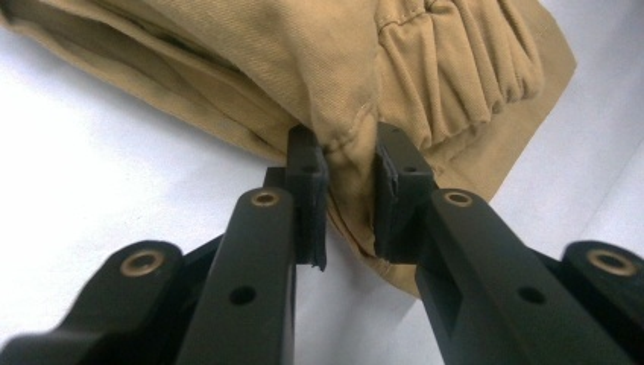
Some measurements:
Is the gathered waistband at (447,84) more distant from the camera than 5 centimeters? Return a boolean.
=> True
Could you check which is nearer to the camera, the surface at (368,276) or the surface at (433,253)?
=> surface at (433,253)
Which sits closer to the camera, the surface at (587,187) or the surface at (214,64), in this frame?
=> surface at (214,64)
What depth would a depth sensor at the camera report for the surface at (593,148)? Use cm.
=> 13.2
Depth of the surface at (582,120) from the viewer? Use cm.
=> 13.4
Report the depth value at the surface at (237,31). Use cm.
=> 6.7
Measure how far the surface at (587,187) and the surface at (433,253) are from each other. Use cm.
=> 10.2
